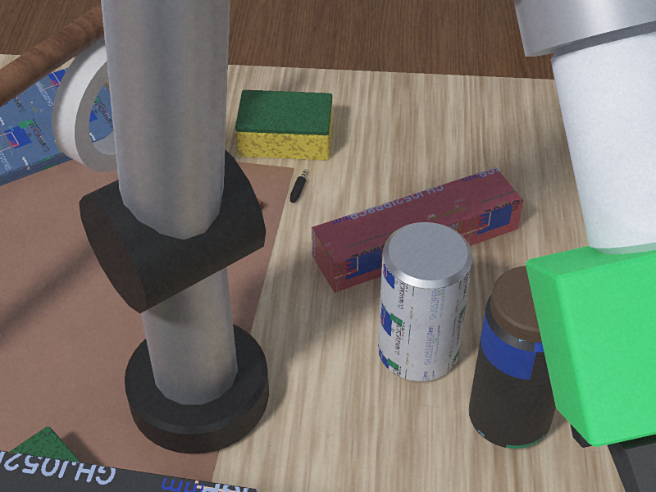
Question: How far away does the can located at (x=423, y=300) sit from the point where this was shot?
Answer: From the look of it, the can located at (x=423, y=300) is 76.3 cm from the camera.

Question: How far does point (x=353, y=308) sit from the can located at (x=423, y=300)?
Answer: The vector from the can located at (x=423, y=300) to point (x=353, y=308) has a length of 13.9 cm.

Question: Taking depth into account, what's the distance between the box located at (x=448, y=204) and the plug located at (x=298, y=187)?
Answer: Measured in 3D, the distance from the box located at (x=448, y=204) to the plug located at (x=298, y=187) is 14.6 cm.

Question: Say the depth of point (x=507, y=235).
Answer: From the look of it, point (x=507, y=235) is 95.0 cm from the camera.

Question: Please tell me the depth of the sponge located at (x=284, y=125) as seen from the camera.
Answer: The photo places the sponge located at (x=284, y=125) at a depth of 99.5 cm.

Question: closer to camera: point (x=2, y=438) or the plug located at (x=298, y=187)?
Answer: Between point (x=2, y=438) and the plug located at (x=298, y=187), the lens is nearest to point (x=2, y=438).

Question: Range to point (x=485, y=175)?
Answer: From the viewpoint of this photo, point (x=485, y=175) is 94.7 cm away.

